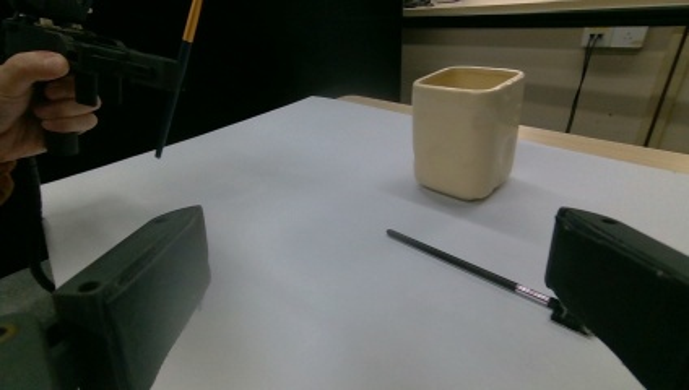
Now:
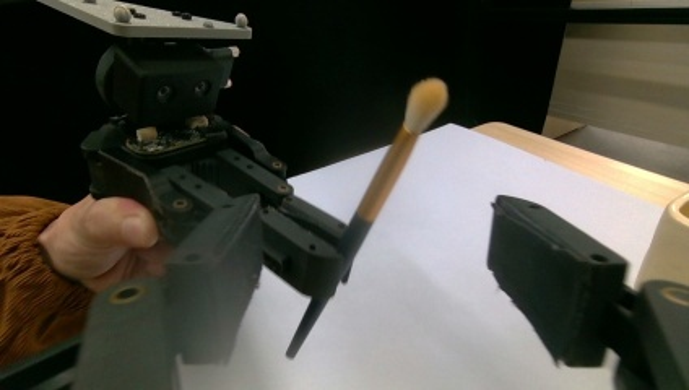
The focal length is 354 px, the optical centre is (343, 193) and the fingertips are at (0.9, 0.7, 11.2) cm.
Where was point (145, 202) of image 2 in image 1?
[58, 49]
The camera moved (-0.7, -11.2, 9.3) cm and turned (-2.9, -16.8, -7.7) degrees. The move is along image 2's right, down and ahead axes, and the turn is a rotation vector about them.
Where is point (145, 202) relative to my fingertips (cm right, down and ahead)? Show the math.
Same point in image 1: (58, 49)
Lens distortion: small
Without the rotation = (58, 49) rotated by (2.9, 16.8, 7.7) degrees = (214, 26)
Shift in y = 26 - 202 = -176 px
Pixels from centre = 26 - 193 = -167 px
Depth = (focal length * move down - pixels from centre * move ahead) / shift = (354 * (-11.2) - (-167) * 9.3) / (-176) = (-3964.8 - (-1553.1)) / (-176) = -2411.7 / (-176) = 13.7 cm
Right of the camera = (x - centre x) * depth / focal length = (145 - 343) * 13.7 / 354 = -7.7 cm
Down from the camera = (y - centre y) * depth / focal length = (202 - 193) * 13.7 / 354 = 0.3 cm
Offset = (right, down, depth) - fingertips = (-7.7, 0.3, 13.7) - (0.9, 0.7, 11.2) = (-8.6, -0.4, 2.5) cm
If I closed now, would that point be between the fingertips? no
